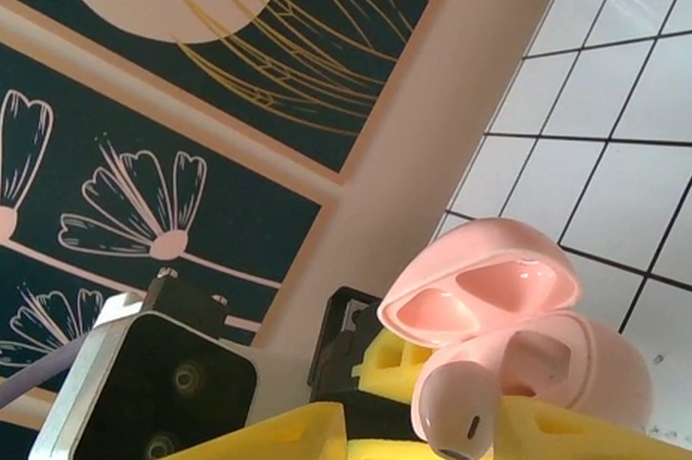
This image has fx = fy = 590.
### If the goal is to get the salmon-pink charging case located at (486, 296) farther from the photo's vertical midline, should I tap its left or right side?
Left.

### For someone being photographed and looking back at this camera, is the earbud located at (459, 399) on their right or left?
Left.

